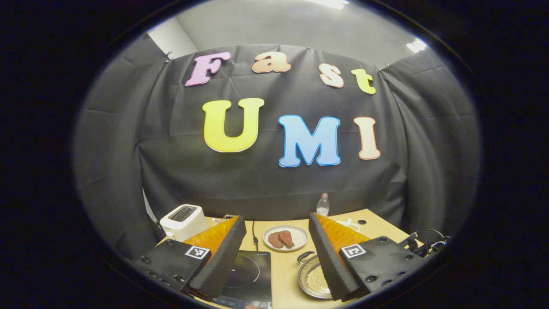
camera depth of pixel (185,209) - 50.3cm
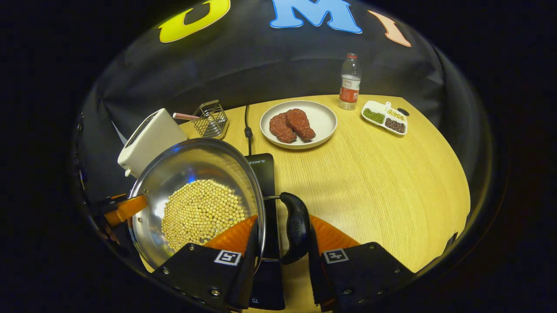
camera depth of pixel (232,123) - 44.7cm
